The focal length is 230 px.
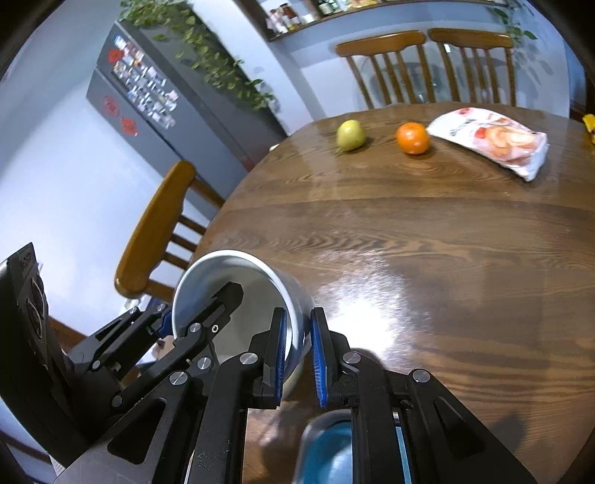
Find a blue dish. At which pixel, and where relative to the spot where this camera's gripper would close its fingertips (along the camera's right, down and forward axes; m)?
(327, 451), offset (0.030, 0.155, 0.032)

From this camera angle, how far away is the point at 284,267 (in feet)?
1.132

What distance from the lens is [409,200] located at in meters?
0.296

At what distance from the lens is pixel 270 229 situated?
40.9 centimetres

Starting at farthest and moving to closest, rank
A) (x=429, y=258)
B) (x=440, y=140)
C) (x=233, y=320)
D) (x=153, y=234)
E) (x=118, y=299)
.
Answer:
(x=118, y=299)
(x=153, y=234)
(x=440, y=140)
(x=429, y=258)
(x=233, y=320)

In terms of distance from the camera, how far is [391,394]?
0.065 m

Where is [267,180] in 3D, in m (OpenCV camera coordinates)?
(-0.064, -0.173, 0.512)

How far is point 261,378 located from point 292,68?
4.793 feet

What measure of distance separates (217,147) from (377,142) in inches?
38.29

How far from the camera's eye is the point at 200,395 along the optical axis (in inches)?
2.61

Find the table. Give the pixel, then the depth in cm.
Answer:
(446, 242), 23.8 cm

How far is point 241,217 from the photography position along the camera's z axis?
18.86 inches

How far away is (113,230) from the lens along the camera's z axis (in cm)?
128.4

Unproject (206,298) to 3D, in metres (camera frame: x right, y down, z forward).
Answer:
(-0.059, 0.029, 0.144)

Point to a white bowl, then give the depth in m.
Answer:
(260, 304), 0.157 m

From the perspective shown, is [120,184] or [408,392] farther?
[120,184]

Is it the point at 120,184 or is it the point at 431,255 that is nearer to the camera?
the point at 431,255

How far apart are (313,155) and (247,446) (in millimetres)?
548

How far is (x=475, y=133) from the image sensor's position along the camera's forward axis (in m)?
0.245

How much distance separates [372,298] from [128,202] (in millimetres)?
1787
